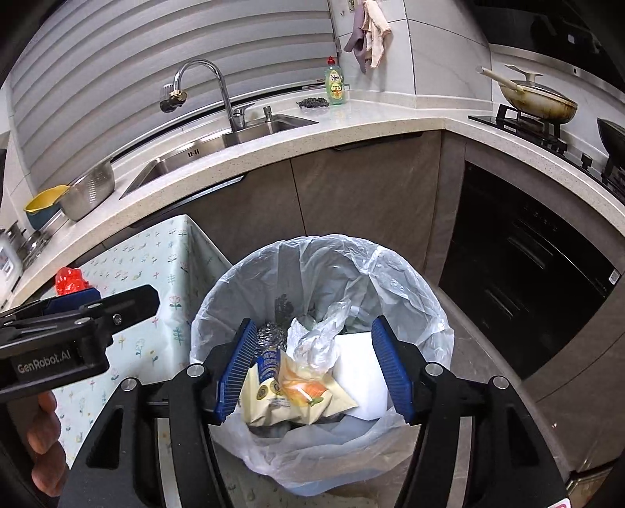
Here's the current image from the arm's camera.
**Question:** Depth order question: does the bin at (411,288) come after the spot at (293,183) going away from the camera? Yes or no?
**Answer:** no

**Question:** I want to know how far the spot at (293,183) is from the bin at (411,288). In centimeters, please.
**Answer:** 39.9 cm

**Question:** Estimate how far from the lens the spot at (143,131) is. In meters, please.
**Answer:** 0.727 m

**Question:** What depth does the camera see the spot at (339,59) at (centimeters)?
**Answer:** 85.1 cm

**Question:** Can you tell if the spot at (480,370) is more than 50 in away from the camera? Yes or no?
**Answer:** no

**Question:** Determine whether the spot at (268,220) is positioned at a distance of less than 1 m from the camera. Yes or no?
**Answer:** yes

